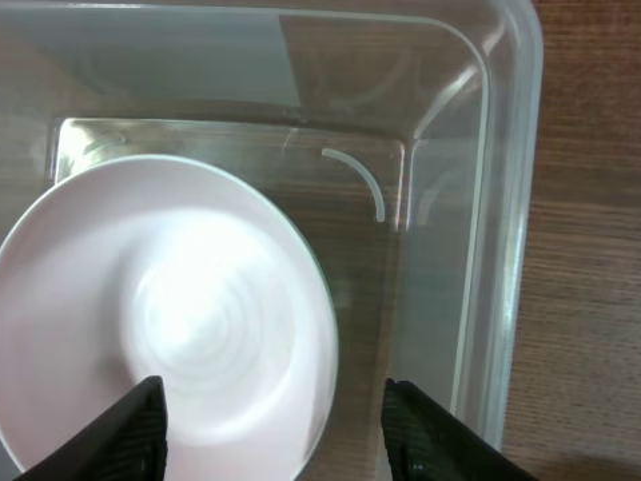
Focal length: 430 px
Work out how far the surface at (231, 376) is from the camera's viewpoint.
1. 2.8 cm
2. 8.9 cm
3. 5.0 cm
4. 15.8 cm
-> 4. 15.8 cm
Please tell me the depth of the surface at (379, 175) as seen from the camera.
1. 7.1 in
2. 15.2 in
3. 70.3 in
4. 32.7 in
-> 1. 7.1 in
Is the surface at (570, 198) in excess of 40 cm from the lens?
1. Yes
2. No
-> 2. No
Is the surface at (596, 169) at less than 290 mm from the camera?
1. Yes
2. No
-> 1. Yes
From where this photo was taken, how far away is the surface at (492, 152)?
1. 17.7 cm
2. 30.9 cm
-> 1. 17.7 cm
